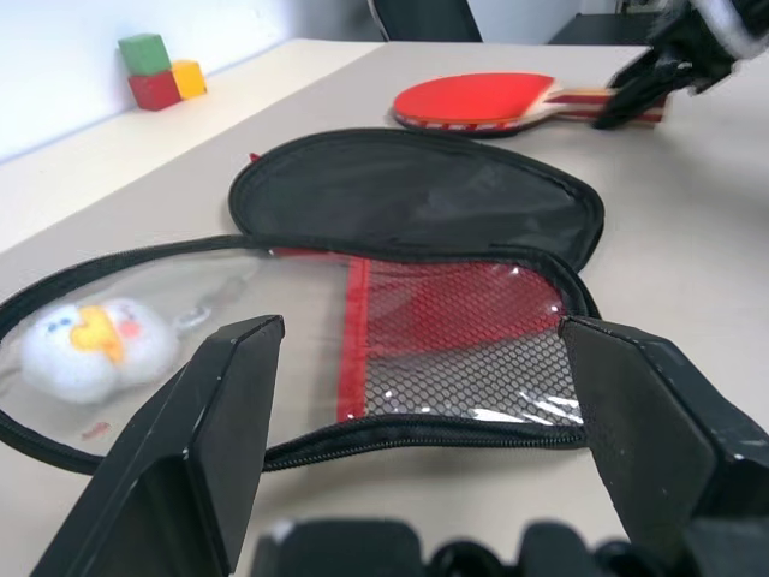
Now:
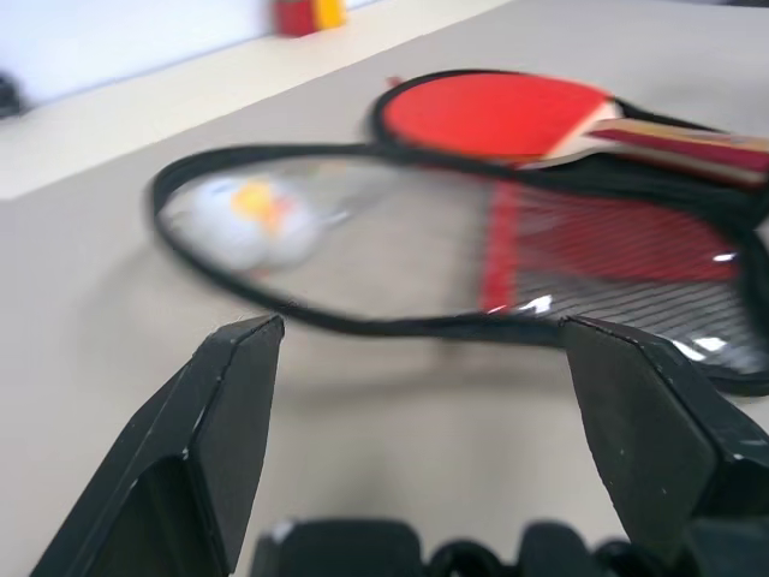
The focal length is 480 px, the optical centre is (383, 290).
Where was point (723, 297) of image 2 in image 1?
[557, 349]
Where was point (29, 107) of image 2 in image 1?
out of view
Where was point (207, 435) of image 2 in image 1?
on the gripper
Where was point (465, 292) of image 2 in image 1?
[327, 387]
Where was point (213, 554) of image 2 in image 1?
on the gripper
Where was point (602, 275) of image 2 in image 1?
[450, 347]
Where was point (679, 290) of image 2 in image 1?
[519, 349]
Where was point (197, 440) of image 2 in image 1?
on the gripper
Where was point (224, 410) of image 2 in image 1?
on the gripper
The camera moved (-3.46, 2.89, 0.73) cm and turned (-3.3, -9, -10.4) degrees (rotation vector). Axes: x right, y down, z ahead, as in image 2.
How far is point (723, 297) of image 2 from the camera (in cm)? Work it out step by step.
In image 1: (557, 349)
Lens distortion: small
With the camera's turn undone = (557, 349) rotated by (3.3, 9, 10.4) degrees = (634, 364)
Disparity in x = 634 - 723 = -89 px
Pixels from centre = 634 - 383 = 251 px
Depth = (focal length * move right - pixels from centre * move ahead) / disparity = (480 * (-3.46) - 251 * 0.73) / (-89) = (-1660.8 - 183.23) / (-89) = -1844.03 / (-89) = 20.7 cm
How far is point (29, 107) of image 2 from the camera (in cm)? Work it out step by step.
In image 1: out of view, so can't triangulate
Estimated depth ~ 51.1 cm
